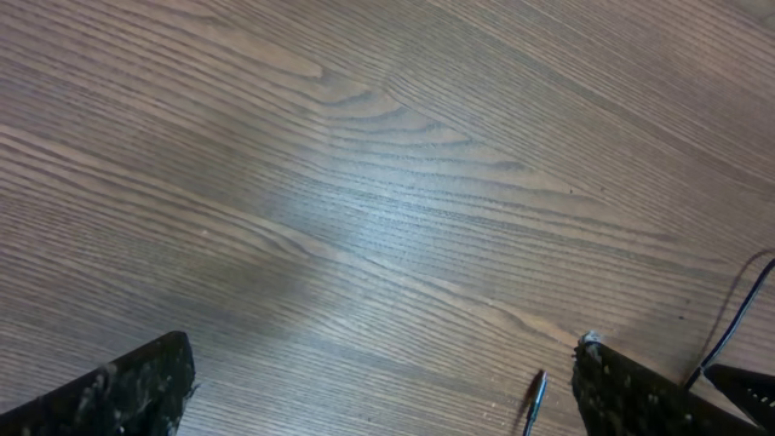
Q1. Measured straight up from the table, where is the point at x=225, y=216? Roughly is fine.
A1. approx. 0 mm

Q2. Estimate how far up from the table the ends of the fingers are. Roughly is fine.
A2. approx. 210 mm

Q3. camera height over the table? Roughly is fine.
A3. approx. 302 mm

